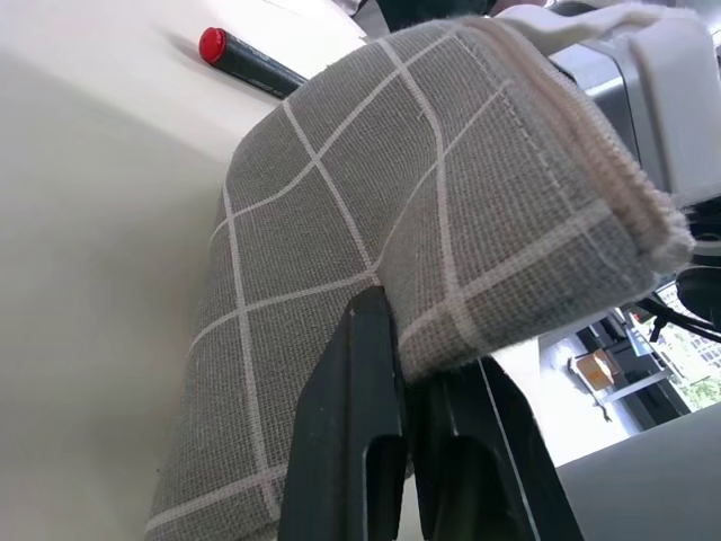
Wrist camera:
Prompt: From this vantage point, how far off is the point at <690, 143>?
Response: 0.101 m

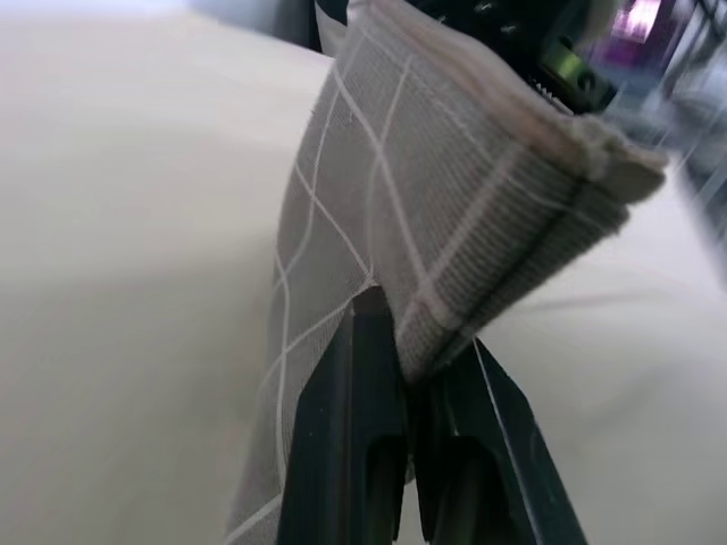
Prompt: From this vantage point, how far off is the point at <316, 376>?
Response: 0.062 m

